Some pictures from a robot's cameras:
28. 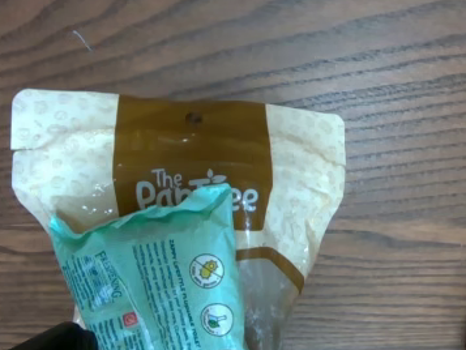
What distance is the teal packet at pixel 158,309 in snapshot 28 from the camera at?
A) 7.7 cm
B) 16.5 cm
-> B
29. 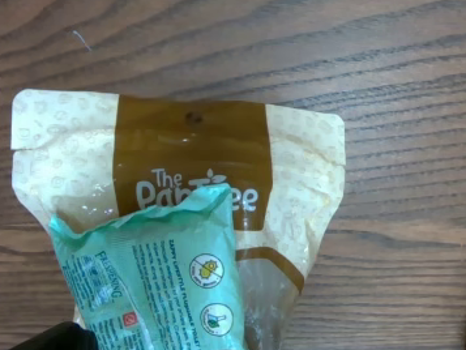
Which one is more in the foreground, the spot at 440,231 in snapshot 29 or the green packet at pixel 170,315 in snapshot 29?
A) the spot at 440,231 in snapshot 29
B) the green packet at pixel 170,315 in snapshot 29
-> B
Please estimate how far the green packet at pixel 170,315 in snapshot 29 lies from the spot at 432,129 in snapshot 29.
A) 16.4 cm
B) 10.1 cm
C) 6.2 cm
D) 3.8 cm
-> A
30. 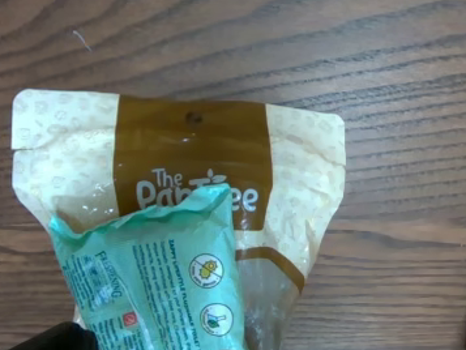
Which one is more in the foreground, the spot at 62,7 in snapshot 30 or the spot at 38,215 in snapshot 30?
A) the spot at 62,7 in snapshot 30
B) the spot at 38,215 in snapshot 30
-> B
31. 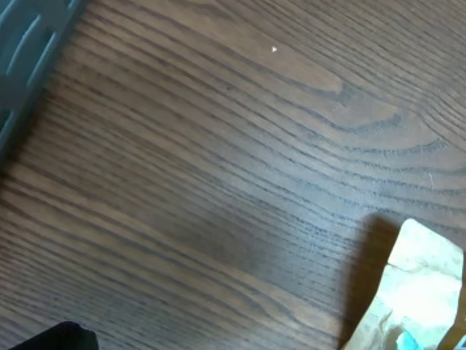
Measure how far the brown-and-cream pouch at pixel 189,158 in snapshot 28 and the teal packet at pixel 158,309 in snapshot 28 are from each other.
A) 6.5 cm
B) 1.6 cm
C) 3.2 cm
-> A
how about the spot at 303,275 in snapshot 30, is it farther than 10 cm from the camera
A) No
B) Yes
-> B
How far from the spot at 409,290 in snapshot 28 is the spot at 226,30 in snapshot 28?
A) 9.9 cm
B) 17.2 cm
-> B
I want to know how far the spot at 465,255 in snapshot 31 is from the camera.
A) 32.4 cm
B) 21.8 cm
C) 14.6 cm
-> B
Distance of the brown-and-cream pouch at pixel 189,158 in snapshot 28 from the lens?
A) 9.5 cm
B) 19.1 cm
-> B
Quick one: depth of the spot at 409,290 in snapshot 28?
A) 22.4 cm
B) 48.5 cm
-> A
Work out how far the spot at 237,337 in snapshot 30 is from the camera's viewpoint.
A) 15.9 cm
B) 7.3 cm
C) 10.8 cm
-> A
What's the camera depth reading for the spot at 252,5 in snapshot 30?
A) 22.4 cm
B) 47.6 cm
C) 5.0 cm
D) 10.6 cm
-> A
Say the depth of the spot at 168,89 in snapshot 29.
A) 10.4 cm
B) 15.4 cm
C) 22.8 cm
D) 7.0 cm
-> C
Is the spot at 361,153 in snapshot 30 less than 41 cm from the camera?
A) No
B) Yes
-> B
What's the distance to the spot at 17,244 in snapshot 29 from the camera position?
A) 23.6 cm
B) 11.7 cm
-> A
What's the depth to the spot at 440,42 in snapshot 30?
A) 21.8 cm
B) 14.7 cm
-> A
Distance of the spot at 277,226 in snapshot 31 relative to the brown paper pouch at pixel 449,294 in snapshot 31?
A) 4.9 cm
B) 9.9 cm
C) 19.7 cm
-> B
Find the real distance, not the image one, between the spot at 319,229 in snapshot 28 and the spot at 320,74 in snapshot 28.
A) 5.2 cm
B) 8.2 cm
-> B
